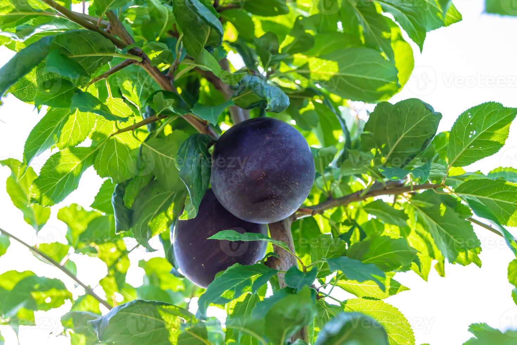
Could you work out the distance between the green leaf @ x=353, y=73 and the plum tree branch @ x=364, y=195? [m] No need to be exact. Answer in a sentence.

They're about 0.07 meters apart.

dist the dark purple plum @ x=262, y=170 to pixel x=153, y=27? [m] No need to be exact. Answer in a sentence.

I'd say 0.14 meters.

Does the dark purple plum @ x=262, y=170 or the green leaf @ x=353, y=73 sit farther from the camera? Answer in a sentence.

That would be the green leaf.

How big is the depth gap between the plum tree branch @ x=364, y=195 and pixel x=272, y=145? [m] No need to be exact. Answer in a sentence.

That's about 0.06 meters.

